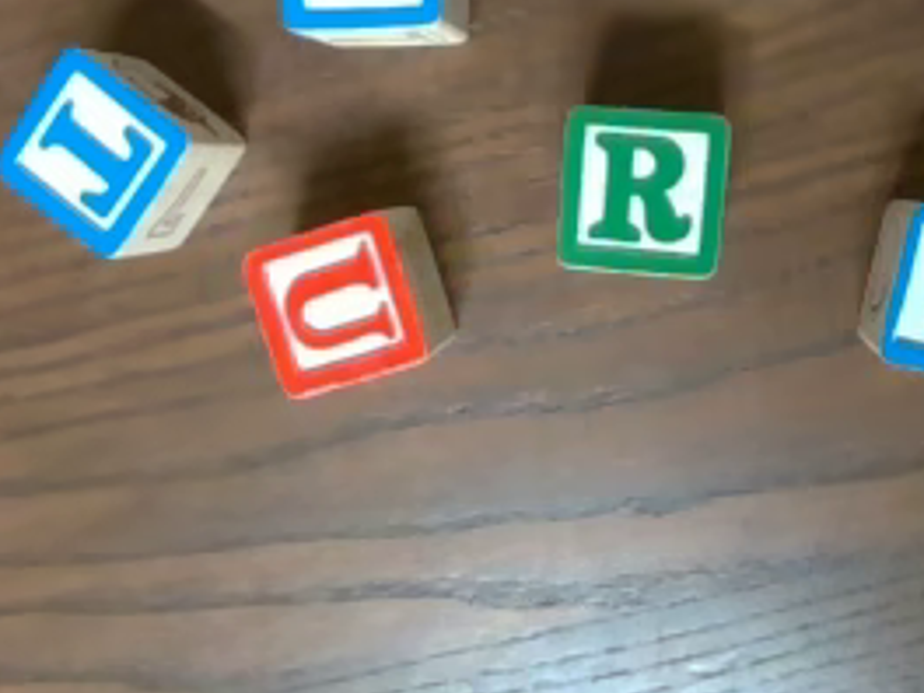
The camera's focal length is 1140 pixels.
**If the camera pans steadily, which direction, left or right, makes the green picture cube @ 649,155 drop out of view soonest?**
left

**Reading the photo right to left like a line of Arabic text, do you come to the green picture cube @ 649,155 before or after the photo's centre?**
before

